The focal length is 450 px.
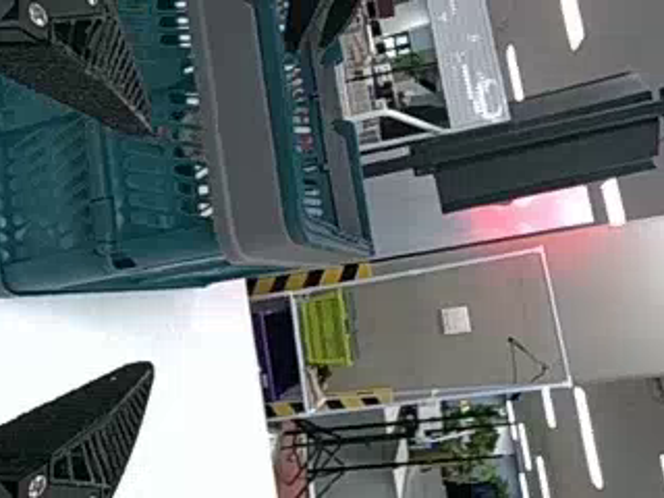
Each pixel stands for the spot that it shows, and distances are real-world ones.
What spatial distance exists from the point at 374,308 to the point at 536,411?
4244 millimetres

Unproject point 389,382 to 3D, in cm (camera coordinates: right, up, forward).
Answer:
(28.1, -66.1, 222.6)

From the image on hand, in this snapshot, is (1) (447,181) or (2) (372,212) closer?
(1) (447,181)

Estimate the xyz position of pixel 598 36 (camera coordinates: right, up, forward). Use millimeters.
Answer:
(2158, 1724, 3604)

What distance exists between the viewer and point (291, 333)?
219.4cm

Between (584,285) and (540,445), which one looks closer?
(584,285)

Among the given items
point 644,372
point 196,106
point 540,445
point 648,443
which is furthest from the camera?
point 540,445

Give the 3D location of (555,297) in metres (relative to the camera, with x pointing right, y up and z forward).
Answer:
(1.035, -0.226, 2.082)

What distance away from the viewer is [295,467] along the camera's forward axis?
289.4cm

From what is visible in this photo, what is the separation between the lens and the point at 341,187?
56.6cm

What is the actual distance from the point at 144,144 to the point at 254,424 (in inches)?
20.59

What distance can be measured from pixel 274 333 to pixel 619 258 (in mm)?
1607

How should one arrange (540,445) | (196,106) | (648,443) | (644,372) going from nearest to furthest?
(196,106), (644,372), (648,443), (540,445)

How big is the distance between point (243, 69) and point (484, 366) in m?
2.104

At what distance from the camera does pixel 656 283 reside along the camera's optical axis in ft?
6.503

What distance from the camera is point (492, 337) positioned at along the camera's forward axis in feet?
6.972

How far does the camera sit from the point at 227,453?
0.603m

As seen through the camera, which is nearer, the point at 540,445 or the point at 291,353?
the point at 291,353

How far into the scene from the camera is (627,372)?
78.21 inches

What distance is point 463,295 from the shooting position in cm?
217.7

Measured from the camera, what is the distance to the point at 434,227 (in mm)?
2250

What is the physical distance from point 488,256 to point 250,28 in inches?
81.35

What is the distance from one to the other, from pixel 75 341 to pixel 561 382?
196.4 cm
